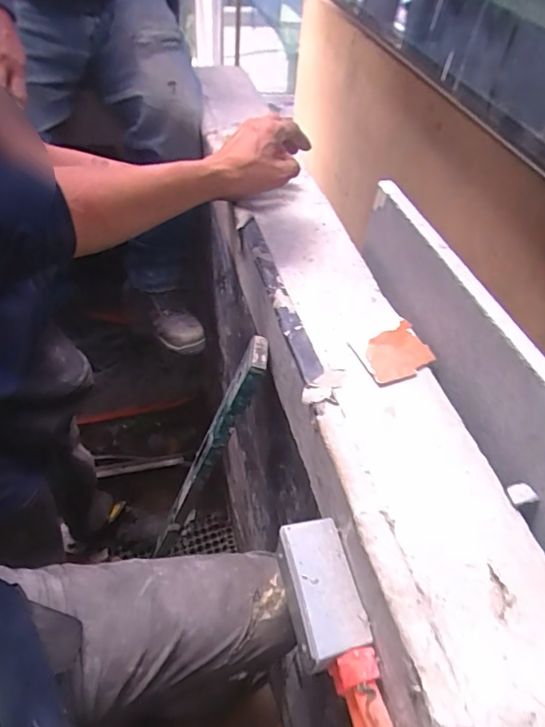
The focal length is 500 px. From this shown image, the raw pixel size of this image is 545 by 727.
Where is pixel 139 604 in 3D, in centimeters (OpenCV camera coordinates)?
(-13.9, 25.2, 52.4)

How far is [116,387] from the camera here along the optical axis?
1.850m

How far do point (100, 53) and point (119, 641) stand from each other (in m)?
0.992

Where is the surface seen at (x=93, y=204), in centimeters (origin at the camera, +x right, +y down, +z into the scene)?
(-16.2, -14.5, 45.4)

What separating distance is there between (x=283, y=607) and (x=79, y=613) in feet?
0.700

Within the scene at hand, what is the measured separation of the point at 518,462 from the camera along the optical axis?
464 mm

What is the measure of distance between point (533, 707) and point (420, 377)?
0.303m

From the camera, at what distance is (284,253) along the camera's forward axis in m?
0.693

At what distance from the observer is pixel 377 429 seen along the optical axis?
1.626 feet

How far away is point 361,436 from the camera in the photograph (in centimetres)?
48.9

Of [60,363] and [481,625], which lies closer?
[481,625]

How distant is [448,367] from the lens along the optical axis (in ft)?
1.809

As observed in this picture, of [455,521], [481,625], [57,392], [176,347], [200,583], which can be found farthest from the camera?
[176,347]

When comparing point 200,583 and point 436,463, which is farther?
point 200,583

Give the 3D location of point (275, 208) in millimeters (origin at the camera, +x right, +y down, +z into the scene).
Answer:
(5, -245, 784)

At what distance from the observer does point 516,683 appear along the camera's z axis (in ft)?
1.157

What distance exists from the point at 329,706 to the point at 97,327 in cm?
118.6

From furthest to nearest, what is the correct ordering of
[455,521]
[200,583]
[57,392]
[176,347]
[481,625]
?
[176,347] → [57,392] → [200,583] → [455,521] → [481,625]

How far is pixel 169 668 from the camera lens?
52.2 cm

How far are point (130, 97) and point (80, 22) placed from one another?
7.33 inches

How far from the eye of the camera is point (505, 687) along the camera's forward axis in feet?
1.149

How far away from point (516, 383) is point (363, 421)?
0.478 feet

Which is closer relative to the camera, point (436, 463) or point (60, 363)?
point (436, 463)
